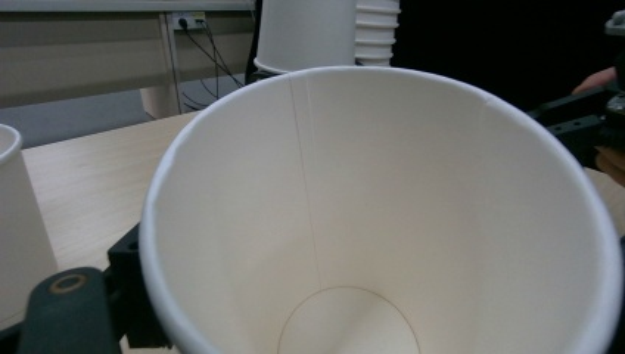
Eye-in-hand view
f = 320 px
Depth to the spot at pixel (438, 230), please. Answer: It's roughly 10.3 cm from the lens.
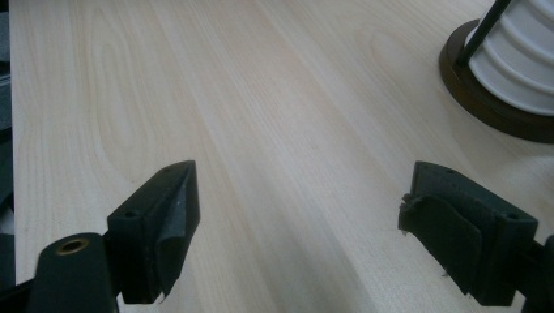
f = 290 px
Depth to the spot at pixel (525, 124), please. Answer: It's roughly 16.4 cm from the lens.
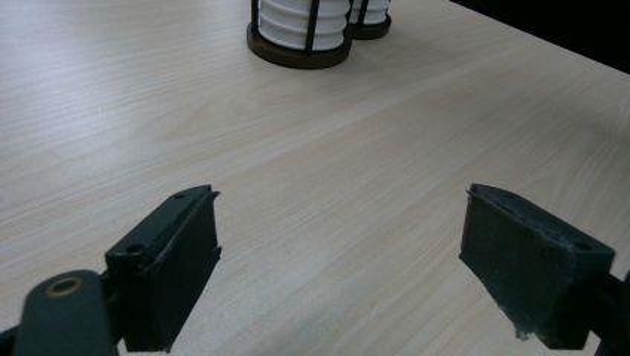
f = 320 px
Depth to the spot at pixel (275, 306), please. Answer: It's roughly 14.4 cm from the lens.
